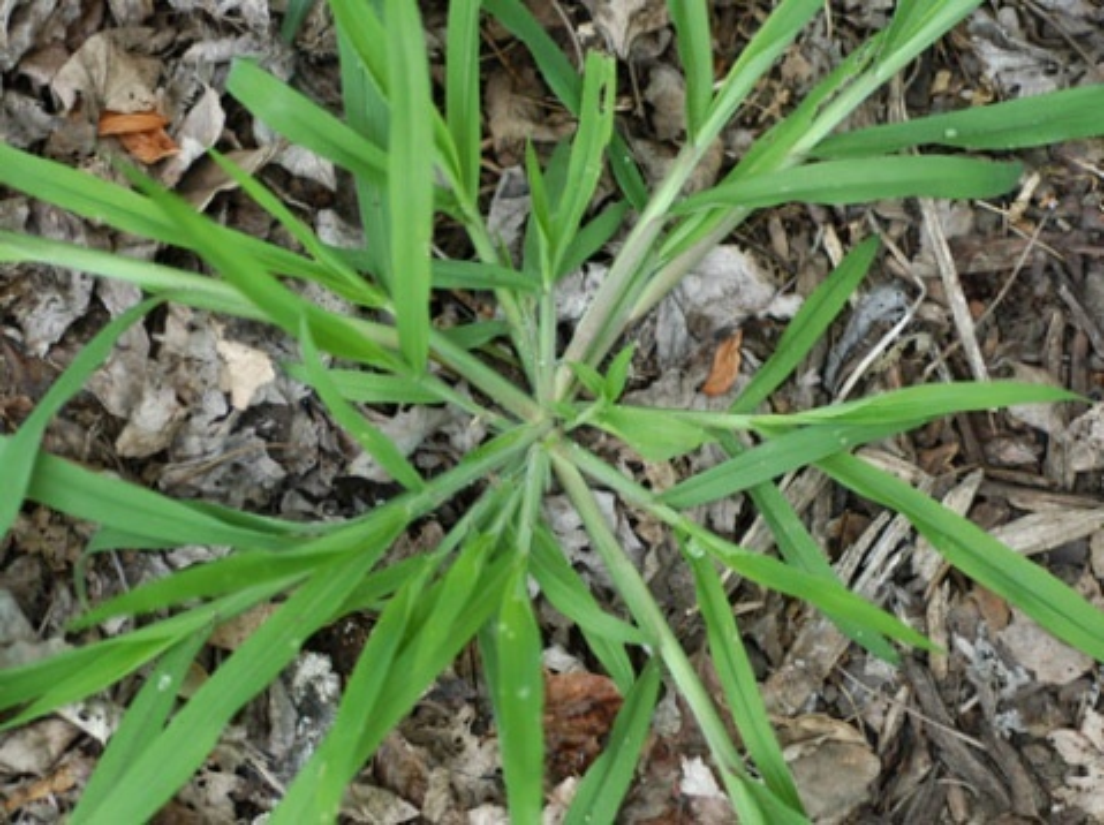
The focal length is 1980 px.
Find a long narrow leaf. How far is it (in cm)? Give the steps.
Position in the image: (740, 683)
Opposite edges: (692, 554), (798, 810)
Span in pixels = √((798 − 692)² + (810 − 554)²) = 277 px
Actual span ≈ 8.6 cm
Depth = focal length × actual span / span in pixels = 1980 × 8.6 / 277 = 61.5 cm
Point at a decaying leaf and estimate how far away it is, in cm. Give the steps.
Position in the image: (111, 74)
Opposite edges: (56, 93), (155, 58)
Span in pixels = √((155 − 56)² + (93 − 58)²) = 105 px
Actual span ≈ 3.6 cm
Depth = focal length × actual span / span in pixels = 1980 × 3.6 / 105 = 67.9 cm
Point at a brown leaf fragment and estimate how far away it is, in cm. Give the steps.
Position in the image: (577, 720)
Opposite edges: (558, 782), (586, 674)
Span in pixels = √((586 − 558)² + (782 − 674)²) = 112 px
Actual span ≈ 3.8 cm
Depth = focal length × actual span / span in pixels = 1980 × 3.8 / 112 = 67.2 cm
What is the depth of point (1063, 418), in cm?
70.8
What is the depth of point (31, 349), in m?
0.663
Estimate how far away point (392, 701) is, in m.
0.565
